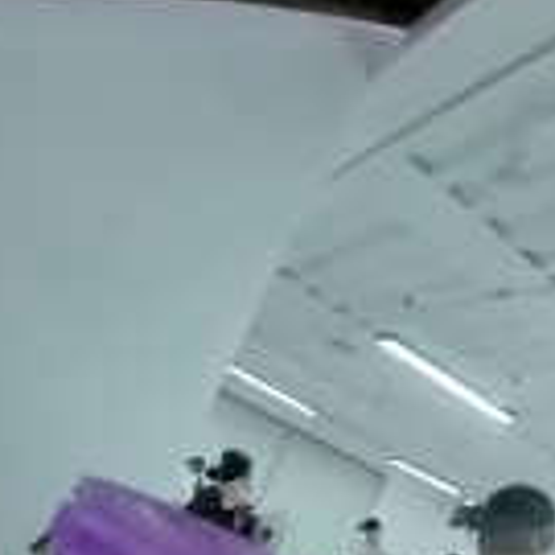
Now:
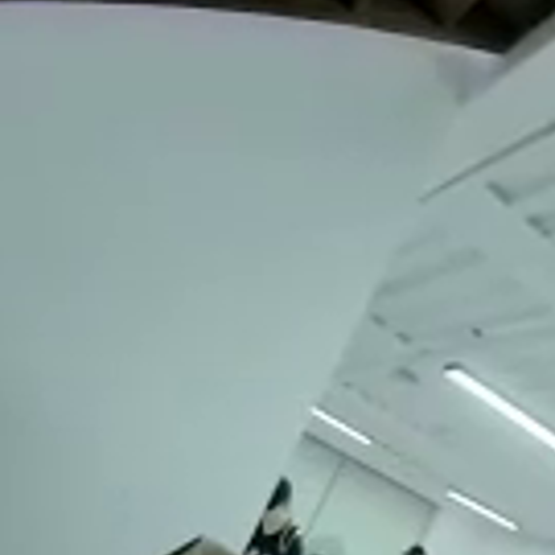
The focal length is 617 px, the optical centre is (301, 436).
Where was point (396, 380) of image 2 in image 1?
[334, 350]
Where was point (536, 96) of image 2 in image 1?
[441, 68]
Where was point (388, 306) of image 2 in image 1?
[320, 278]
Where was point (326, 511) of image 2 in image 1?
[275, 483]
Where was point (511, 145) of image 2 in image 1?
[421, 117]
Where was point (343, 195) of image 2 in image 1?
[248, 169]
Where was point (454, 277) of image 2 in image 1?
[382, 247]
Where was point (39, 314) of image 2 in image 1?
out of view
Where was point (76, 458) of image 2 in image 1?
out of view
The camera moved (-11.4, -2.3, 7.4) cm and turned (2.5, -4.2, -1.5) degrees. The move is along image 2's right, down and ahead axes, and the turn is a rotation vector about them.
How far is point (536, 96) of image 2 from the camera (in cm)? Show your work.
In image 1: (441, 68)
Lens distortion: too large to triangulate
Depth ~ 157.6 cm
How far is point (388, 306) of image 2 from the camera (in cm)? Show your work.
In image 1: (320, 278)
Lens distortion: small
Without the rotation = (320, 278) rotated by (-2.5, 4.2, 1.5) degrees = (369, 307)
Disparity in x = 369 - 388 = -19 px
Pixels from centre = 369 - 301 = 68 px
Depth = (focal length * move right - pixels from centre * move ahead) / disparity = (617 * (-11.4) - 68 * 7.4) / (-19) = (-7033.8 - 503.2) / (-19) = -7537 / (-19) = 396.7 cm
